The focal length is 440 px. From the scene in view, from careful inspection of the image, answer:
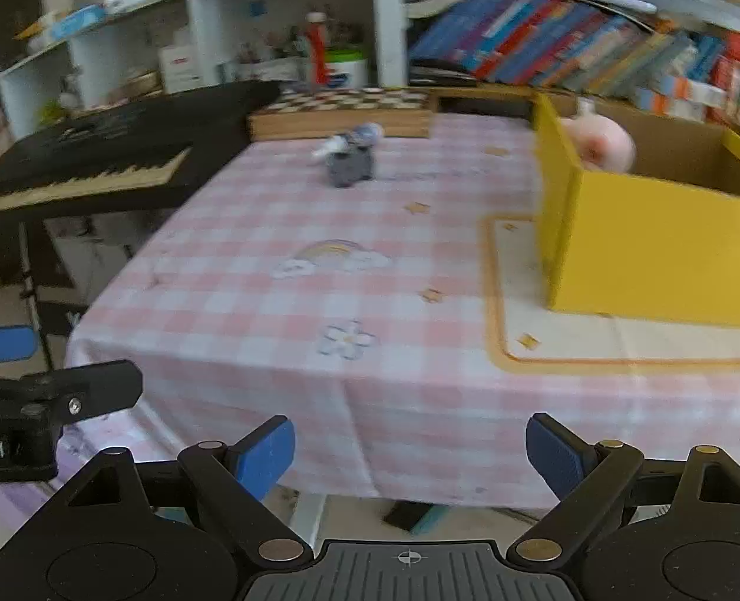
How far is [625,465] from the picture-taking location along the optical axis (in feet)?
0.236

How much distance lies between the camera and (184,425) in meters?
0.378

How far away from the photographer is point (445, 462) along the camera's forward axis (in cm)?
32.8

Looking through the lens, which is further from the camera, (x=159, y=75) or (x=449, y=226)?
(x=159, y=75)

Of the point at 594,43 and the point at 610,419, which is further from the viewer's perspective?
the point at 594,43

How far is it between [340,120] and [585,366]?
505 mm

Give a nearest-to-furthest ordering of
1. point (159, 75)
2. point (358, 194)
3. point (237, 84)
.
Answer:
1. point (358, 194)
2. point (237, 84)
3. point (159, 75)

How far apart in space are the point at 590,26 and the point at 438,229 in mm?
584

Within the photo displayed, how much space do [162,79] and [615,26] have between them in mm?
1016

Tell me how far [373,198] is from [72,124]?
89.9 cm

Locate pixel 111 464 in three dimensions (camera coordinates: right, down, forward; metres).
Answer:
(-0.054, 0.033, 0.075)

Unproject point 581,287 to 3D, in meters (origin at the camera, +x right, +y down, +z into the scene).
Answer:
(0.151, -0.010, 0.291)

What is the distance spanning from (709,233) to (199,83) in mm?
968

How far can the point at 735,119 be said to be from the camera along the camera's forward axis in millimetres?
585

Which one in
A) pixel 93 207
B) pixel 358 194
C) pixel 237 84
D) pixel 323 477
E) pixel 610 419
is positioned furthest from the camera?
pixel 237 84

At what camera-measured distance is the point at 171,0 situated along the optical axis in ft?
2.569

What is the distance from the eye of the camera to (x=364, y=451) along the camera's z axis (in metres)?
0.343

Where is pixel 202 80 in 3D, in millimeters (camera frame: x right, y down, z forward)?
(-375, -478, 830)

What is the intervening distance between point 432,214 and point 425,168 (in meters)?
0.117

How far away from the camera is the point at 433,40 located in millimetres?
709

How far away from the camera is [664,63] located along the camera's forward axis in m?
0.606

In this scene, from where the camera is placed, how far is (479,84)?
71.3cm

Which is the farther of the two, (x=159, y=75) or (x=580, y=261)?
(x=159, y=75)
